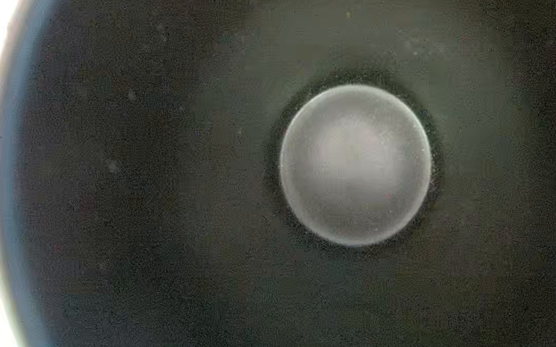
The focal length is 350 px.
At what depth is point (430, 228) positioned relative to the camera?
111mm

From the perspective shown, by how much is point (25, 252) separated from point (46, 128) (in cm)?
1.8

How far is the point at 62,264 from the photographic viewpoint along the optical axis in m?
0.07

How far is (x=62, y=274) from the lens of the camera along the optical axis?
0.06 meters

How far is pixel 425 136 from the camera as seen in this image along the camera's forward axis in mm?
119

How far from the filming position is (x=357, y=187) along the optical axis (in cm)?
12.4

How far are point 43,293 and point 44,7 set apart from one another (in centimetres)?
4.0

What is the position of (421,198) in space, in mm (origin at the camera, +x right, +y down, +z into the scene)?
(52, 8, 119)

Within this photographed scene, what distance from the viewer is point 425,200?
118 millimetres

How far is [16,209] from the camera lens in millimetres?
61

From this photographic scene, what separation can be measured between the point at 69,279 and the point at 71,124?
0.02 metres

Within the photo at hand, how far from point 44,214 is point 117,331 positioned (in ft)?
0.07

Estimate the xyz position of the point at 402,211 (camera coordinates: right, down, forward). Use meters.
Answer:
(0.045, 0.013, 0.121)

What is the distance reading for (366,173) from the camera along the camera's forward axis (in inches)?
4.86

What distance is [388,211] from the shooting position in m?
0.12

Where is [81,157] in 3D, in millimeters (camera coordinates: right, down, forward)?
(-33, -3, 70)
